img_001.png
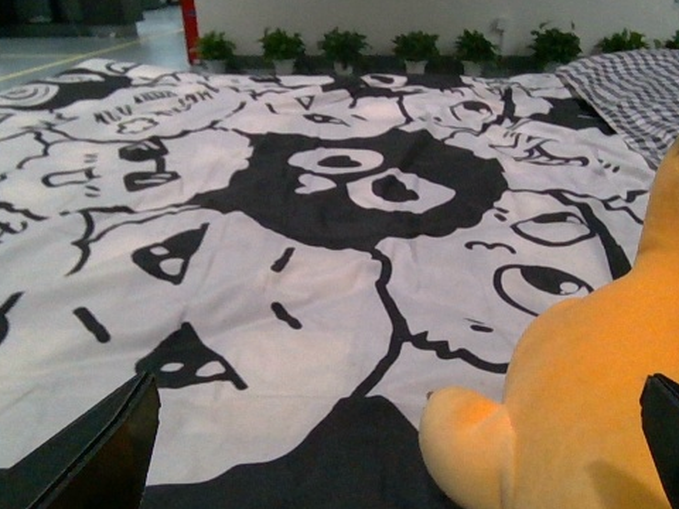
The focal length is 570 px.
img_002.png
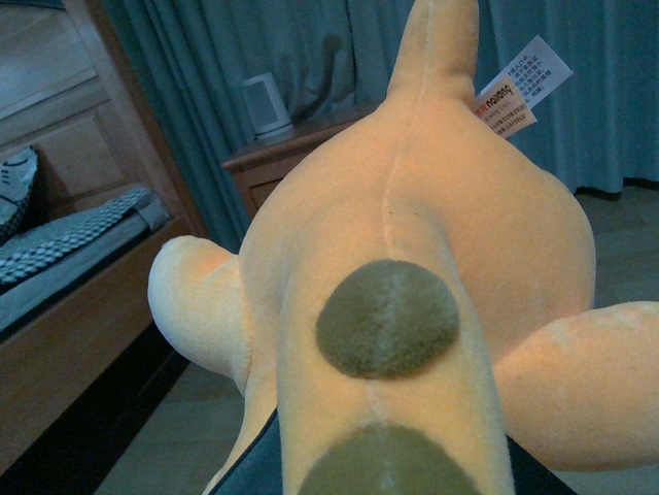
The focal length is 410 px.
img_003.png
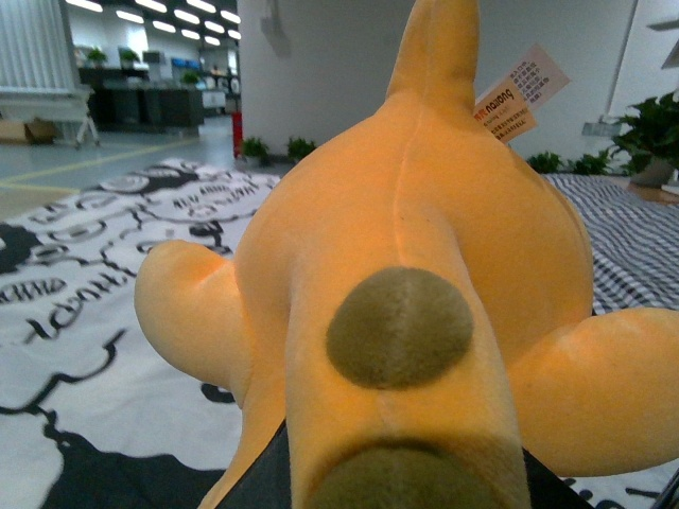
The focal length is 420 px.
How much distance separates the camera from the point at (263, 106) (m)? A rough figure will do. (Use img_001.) approx. 0.99 m
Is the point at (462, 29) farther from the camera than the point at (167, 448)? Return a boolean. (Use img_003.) false
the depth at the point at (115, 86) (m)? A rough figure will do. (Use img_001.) approx. 1.17 m
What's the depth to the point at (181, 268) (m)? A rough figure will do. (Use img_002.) approx. 0.16 m
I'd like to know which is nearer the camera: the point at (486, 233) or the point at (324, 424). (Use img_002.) the point at (324, 424)
